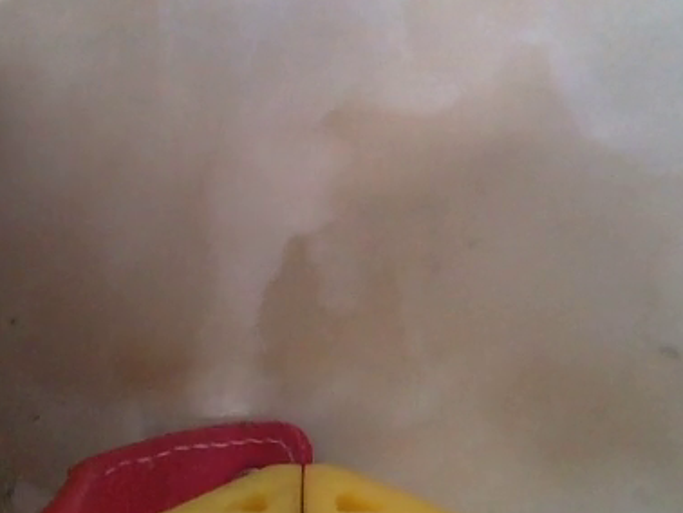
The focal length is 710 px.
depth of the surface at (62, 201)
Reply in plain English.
The z-distance from the camera to the surface at (62, 201) is 9.9cm.
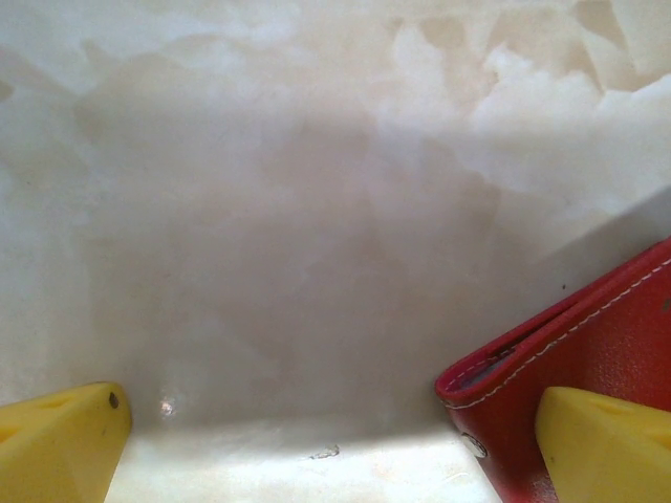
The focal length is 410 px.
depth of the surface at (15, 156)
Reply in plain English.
The z-distance from the camera to the surface at (15, 156) is 8.3cm.
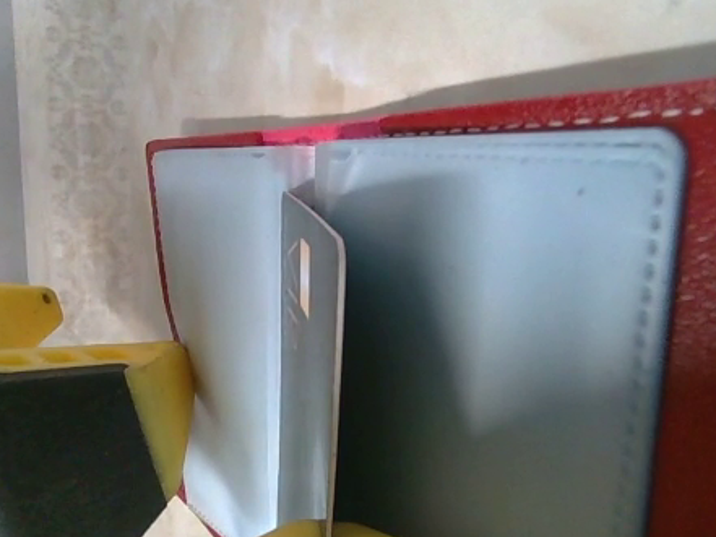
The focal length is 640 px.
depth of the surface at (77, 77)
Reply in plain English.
The z-distance from the camera to the surface at (77, 77) is 29.8cm.
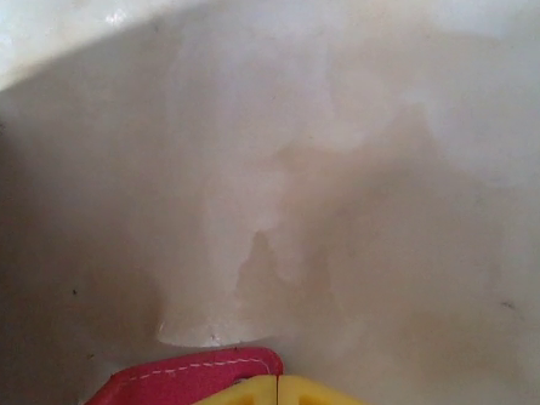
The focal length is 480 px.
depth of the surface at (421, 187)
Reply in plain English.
The z-distance from the camera to the surface at (421, 187) is 8.8cm.
